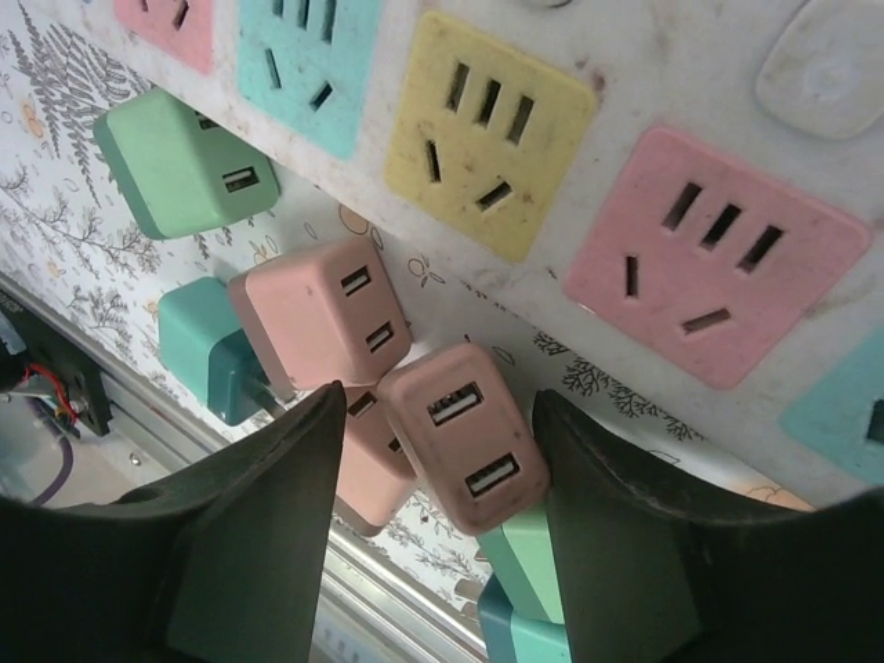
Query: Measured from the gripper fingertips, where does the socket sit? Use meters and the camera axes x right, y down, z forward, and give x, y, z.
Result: (0.043, -0.029, -0.067)
